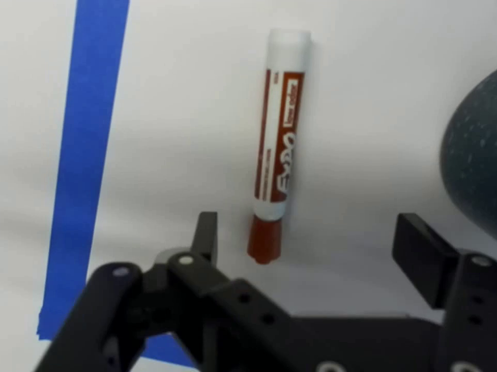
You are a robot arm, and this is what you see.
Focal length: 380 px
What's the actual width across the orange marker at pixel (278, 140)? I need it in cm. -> 1.7 cm
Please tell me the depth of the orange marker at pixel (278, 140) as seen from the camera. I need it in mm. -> 179 mm
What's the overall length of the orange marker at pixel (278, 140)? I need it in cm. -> 11.7 cm
